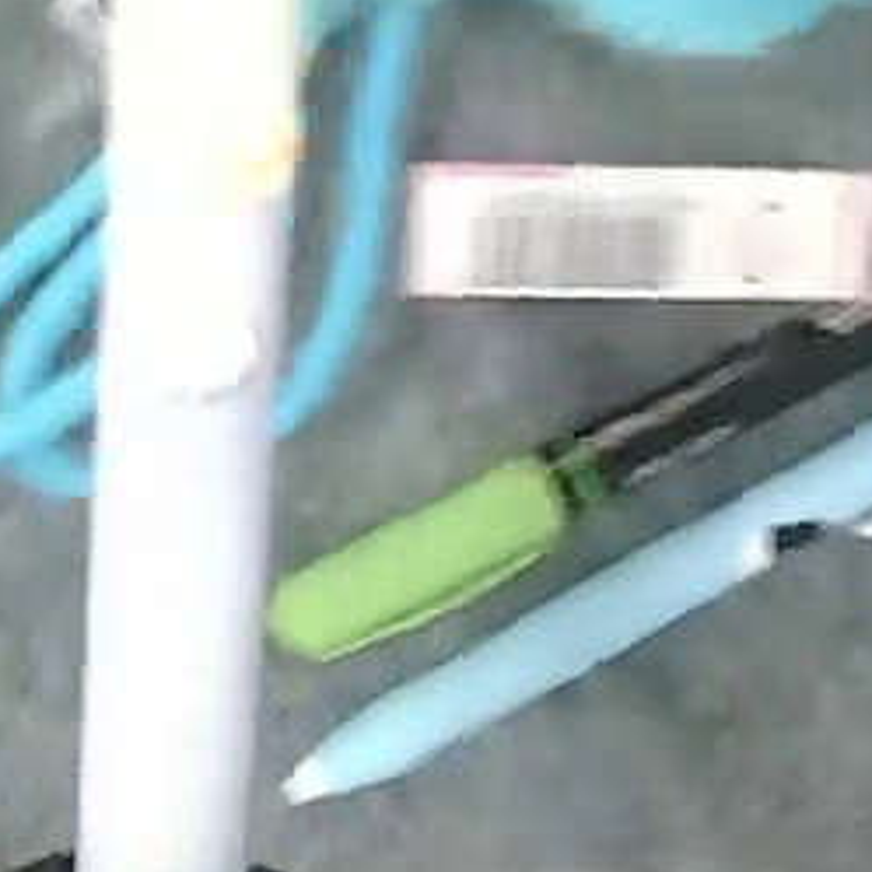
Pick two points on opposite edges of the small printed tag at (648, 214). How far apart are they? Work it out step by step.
True span ≈ 1.6 cm
Edge pixels: (647, 298), (649, 165)
Span in pixels = sqrt((649 - 647)^2 + (298 - 165)^2) = 133 px
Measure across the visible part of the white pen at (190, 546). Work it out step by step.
True span ≈ 1.3 cm
Edge pixels: (90, 542), (268, 550)
Span in pixels = sqrt((268 - 90)^2 + (550 - 542)^2) = 178 px
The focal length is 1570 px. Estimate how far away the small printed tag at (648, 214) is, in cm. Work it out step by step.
Depth = focal length * true span / span in pixels = 1570 * 1.6 / 133 = 18.9 cm
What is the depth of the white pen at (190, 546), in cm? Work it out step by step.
Depth = focal length * true span / span in pixels = 1570 * 1.3 / 178 = 11.5 cm
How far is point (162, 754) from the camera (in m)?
0.119
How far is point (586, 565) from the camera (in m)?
0.224
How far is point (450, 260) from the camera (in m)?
0.200
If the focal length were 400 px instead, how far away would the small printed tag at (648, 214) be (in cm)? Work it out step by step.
Depth = focal length * true span / span in pixels = 400 * 1.6 / 133 = 4.8 cm
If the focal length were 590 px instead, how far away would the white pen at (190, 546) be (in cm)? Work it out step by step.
Depth = focal length * true span / span in pixels = 590 * 1.3 / 178 = 4.3 cm
